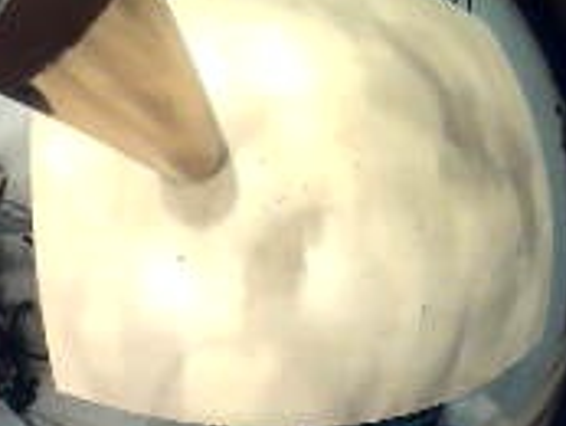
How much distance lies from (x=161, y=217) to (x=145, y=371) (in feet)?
0.827

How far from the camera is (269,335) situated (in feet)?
1.079

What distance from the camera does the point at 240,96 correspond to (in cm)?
35.4

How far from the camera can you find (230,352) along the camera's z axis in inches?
12.56

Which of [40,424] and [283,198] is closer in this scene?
[283,198]

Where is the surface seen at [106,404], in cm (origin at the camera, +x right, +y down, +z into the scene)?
(-26.7, 35.5, 27.9)

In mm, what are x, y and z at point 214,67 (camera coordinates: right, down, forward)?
(-81, -227, 354)

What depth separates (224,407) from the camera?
311mm

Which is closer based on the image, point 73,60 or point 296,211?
point 73,60

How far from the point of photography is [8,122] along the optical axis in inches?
36.47

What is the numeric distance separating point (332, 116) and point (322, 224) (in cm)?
15.0

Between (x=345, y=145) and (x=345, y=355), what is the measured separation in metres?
0.280

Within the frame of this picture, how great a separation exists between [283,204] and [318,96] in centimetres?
16.7

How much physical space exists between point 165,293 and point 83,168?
0.254 metres

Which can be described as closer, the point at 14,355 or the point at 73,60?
the point at 73,60

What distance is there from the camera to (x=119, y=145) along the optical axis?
15.3 cm

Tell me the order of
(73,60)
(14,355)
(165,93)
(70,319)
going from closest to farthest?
(73,60) → (165,93) → (70,319) → (14,355)

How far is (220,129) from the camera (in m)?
0.314

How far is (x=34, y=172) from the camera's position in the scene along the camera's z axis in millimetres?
291

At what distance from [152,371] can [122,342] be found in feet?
0.226

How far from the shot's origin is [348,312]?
347mm

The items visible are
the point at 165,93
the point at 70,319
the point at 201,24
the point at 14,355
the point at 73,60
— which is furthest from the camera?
the point at 14,355

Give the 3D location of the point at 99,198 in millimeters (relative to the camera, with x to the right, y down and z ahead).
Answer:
(-274, -31, 309)
